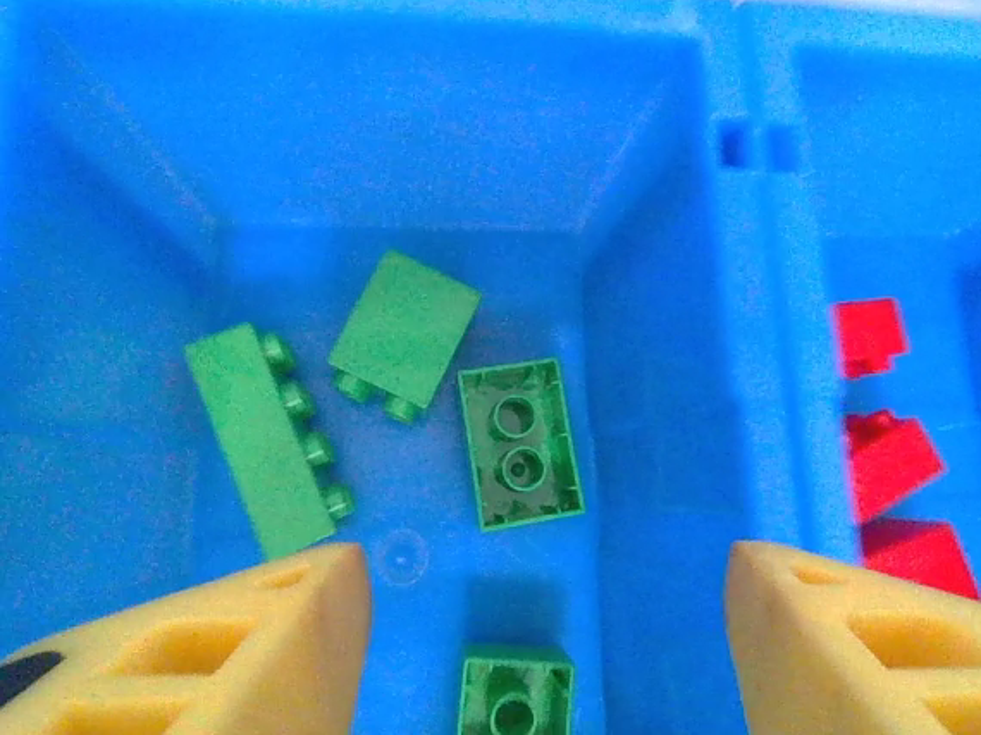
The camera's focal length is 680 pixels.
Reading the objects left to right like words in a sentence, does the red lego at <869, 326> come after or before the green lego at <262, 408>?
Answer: after
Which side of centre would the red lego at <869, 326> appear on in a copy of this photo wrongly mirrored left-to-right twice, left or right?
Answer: right
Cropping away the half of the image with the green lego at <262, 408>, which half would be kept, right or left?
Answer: right
